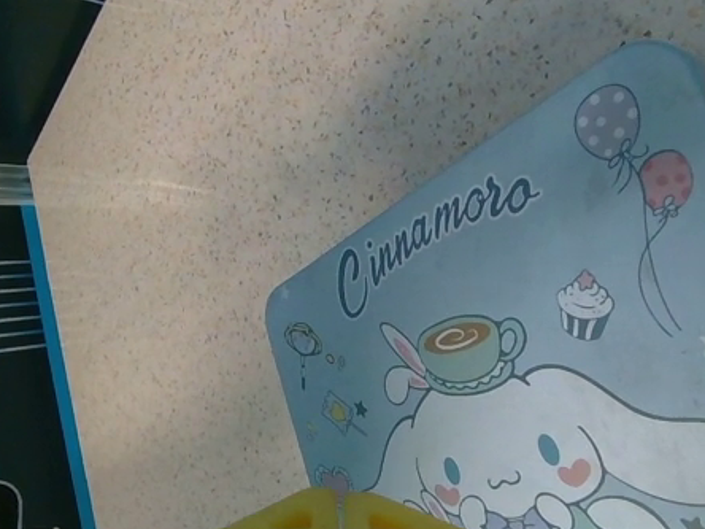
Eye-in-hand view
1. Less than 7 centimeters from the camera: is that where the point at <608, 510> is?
No
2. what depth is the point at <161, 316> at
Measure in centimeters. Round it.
Depth: 49 centimeters.
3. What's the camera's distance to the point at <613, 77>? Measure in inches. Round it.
6 inches.
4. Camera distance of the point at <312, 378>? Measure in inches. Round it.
Somewhere near 9 inches.
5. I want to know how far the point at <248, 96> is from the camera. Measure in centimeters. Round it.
About 39 centimeters from the camera.
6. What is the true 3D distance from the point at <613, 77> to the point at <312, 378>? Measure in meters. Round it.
They're about 0.14 meters apart.
